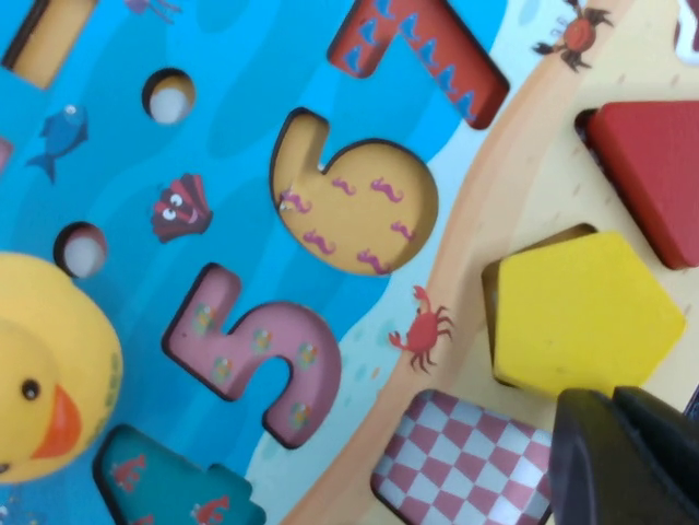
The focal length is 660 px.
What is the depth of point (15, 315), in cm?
10.7
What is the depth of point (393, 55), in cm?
12.7
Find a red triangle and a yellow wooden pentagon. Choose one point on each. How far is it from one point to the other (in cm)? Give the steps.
Red triangle: pixel (644, 142), depth ≈ 11.5 cm
Yellow wooden pentagon: pixel (588, 319), depth ≈ 11.4 cm
Offset in the image plane ≈ 3.2 cm
Depth offset = 11.5 − 11.4 = 0.1 cm
Straight-line distance = √(offset in the image plane² + depth offset²) = √(3.2² + 0.1²) = 3.2 cm
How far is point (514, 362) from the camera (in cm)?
11.4
